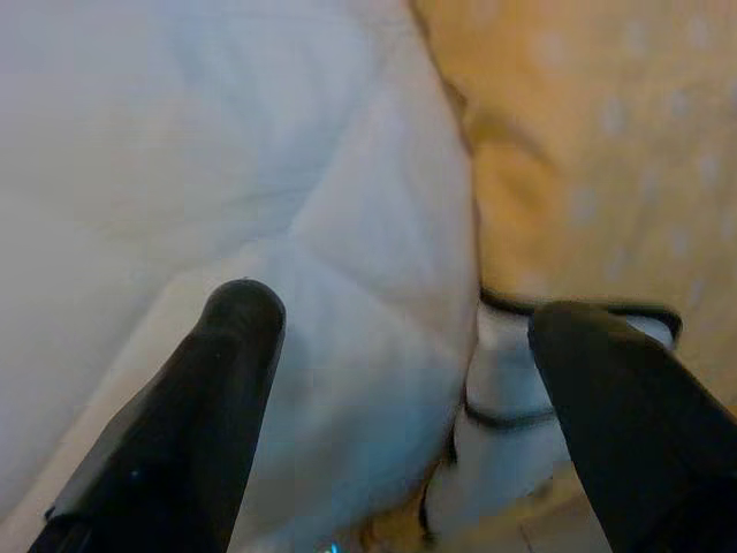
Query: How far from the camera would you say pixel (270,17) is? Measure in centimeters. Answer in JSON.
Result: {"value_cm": 14.9}
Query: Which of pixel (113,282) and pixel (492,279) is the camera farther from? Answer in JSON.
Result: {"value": "pixel (492,279)"}
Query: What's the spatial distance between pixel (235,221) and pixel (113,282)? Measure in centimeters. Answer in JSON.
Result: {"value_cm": 3.4}
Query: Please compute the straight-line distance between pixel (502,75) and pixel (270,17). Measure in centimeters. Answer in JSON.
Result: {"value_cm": 7.7}
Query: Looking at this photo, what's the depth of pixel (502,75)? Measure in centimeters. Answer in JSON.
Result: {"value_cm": 13.5}
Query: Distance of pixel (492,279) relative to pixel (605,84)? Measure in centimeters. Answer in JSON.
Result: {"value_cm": 6.1}
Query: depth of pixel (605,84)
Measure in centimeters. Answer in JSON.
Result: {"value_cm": 12.4}
